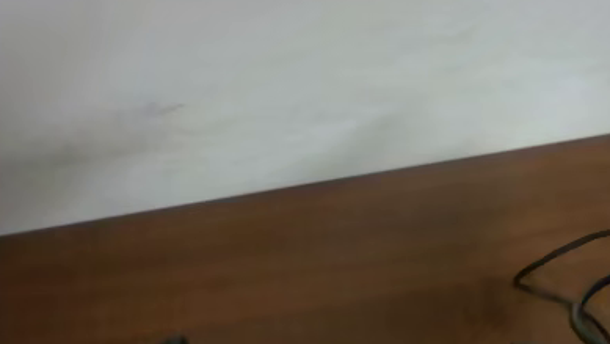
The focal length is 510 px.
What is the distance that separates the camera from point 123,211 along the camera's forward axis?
639mm

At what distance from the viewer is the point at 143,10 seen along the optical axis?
0.392 meters

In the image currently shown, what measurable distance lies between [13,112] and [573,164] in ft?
1.910

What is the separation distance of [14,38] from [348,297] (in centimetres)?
37.7

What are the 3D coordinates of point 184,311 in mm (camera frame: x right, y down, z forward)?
(-130, 152, 566)

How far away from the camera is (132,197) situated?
0.616m

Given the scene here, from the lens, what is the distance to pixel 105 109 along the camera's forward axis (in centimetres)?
48.3

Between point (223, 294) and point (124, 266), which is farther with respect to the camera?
point (124, 266)

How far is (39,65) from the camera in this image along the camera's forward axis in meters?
0.433

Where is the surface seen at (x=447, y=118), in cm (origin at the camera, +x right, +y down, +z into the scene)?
(15.3, -5.7, 53.4)

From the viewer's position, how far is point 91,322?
0.581 metres

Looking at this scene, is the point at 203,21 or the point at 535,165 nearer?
the point at 203,21

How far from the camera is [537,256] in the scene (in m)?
0.522

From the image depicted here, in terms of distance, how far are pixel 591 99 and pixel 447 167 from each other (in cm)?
17.4

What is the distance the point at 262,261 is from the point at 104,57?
27.0 centimetres

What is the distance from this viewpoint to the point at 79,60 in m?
0.430

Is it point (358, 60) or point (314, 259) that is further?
point (314, 259)

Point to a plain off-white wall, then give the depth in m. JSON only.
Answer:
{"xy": [326, 44], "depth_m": 0.433}
